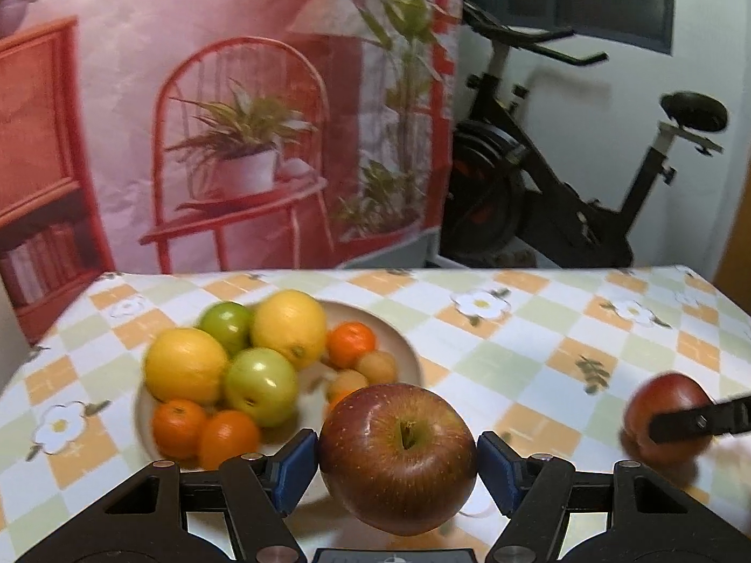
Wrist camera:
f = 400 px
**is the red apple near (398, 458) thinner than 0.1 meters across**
yes

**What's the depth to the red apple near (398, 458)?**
0.133 meters

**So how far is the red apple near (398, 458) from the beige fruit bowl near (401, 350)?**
0.161 meters

